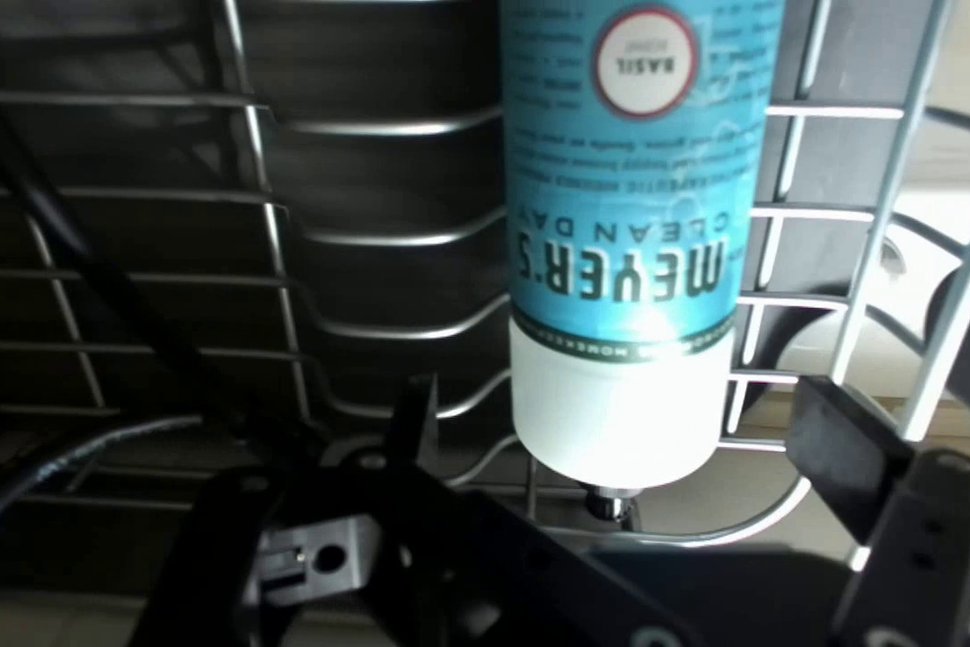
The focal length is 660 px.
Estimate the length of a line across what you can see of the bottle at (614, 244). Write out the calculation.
Physical size ≈ 5.7 cm
Endpoints: (508, 244), (745, 244)
Apparent size = 745 - 508 = 237 px
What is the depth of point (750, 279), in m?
0.22
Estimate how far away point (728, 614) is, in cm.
8.4
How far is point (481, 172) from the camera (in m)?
0.21
